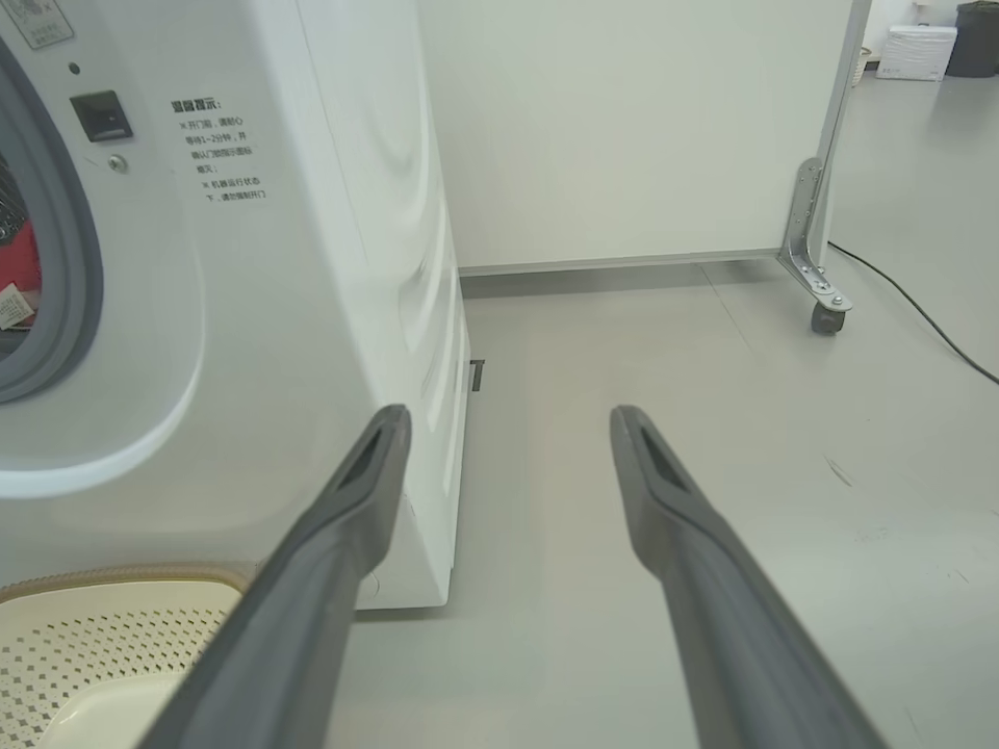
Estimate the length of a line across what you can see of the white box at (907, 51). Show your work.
Physical size ≈ 27.3 cm
Edges: (883, 50), (950, 54)
Apparent size = √((950 - 883)² + (54 - 50)²) = 67 px
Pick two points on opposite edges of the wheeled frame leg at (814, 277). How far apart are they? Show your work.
Physical size ≈ 24.2 cm
Edges: (795, 184), (826, 334)
Apparent size = √((826 - 795)² + (334 - 184)²) = 153 px
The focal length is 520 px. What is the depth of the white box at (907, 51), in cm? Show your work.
Distance from the camera = focal length · physical size / apparent size = 520 · 27.3 / 67 = 211.9 cm
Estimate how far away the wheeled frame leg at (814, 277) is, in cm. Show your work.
Distance from the camera = focal length · physical size / apparent size = 520 · 24.2 / 153 = 82.2 cm
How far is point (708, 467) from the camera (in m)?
0.60
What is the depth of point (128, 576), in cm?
39.3
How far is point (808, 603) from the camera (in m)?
0.47
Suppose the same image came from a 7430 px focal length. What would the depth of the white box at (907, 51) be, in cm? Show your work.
Distance from the camera = focal length · physical size / apparent size = 7430 · 27.3 / 67 = 3027.4 cm
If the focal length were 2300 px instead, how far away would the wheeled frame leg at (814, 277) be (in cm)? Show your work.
Distance from the camera = focal length · physical size / apparent size = 2300 · 24.2 / 153 = 363.8 cm
